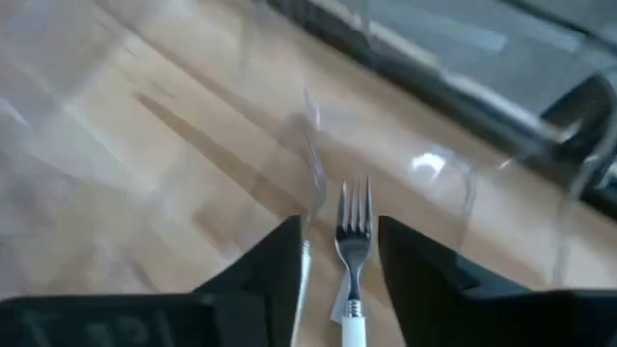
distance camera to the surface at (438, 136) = 24.2 cm.
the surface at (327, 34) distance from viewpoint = 27.7 cm.
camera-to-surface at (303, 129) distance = 24.9 cm.
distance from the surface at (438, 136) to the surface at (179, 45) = 23.9 cm.
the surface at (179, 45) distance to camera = 28.1 cm.
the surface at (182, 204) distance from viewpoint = 23.0 cm.
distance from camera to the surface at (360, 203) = 21.7 cm.
